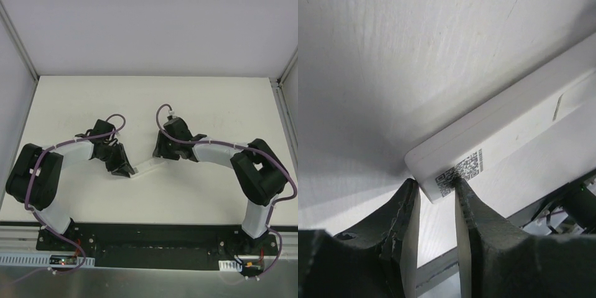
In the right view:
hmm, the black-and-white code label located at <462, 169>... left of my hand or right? right
